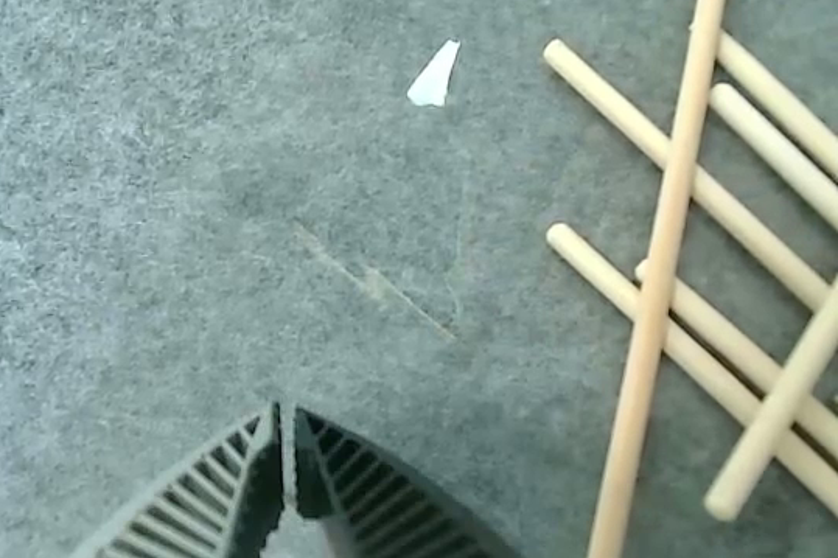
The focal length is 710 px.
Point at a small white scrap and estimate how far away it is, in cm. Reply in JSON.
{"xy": [436, 76], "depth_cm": 15.0}
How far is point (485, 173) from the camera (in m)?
0.15
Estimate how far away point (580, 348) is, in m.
0.14
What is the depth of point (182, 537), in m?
0.10
